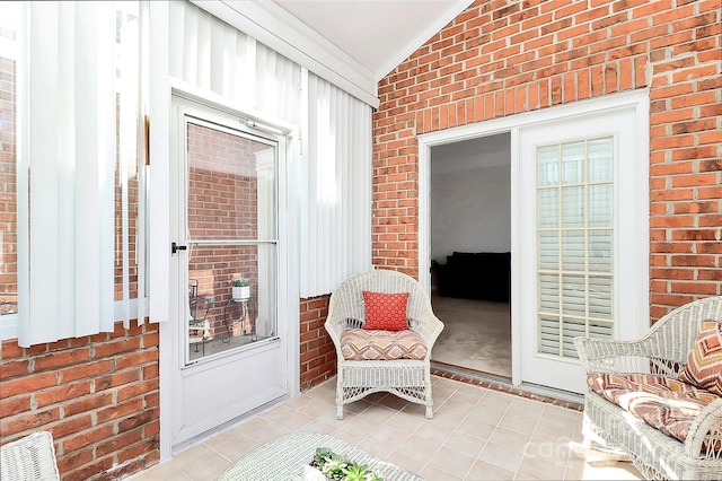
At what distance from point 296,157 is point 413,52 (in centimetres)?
164

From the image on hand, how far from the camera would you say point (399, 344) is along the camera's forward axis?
245 centimetres

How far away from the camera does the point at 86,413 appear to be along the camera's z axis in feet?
5.59

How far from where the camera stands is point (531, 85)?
8.90 feet

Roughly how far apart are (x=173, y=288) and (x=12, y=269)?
2.26 ft

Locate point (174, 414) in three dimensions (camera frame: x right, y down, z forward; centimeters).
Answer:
(-109, 102, 205)

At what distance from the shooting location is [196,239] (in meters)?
2.22

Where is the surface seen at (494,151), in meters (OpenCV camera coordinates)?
(2.46, -1.63, 6.48)

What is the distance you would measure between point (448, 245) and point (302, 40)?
17.4ft

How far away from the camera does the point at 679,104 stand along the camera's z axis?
2.20 meters

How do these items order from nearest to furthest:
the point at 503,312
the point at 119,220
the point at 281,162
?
1. the point at 119,220
2. the point at 281,162
3. the point at 503,312

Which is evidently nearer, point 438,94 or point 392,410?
point 392,410

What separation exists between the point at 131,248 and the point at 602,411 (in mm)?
2543

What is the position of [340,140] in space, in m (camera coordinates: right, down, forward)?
(-0.19, -0.90, 3.19)

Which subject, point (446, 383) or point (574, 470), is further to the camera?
point (446, 383)

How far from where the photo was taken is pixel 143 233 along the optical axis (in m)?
1.84

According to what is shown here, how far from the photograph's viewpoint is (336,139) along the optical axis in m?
3.15

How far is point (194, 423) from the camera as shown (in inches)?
85.0

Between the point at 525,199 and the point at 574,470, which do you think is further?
the point at 525,199

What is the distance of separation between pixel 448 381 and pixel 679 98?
258cm

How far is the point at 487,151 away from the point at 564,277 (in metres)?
4.30

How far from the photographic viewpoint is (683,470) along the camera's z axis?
1347 millimetres

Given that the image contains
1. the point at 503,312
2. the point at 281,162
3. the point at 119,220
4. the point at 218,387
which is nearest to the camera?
the point at 119,220
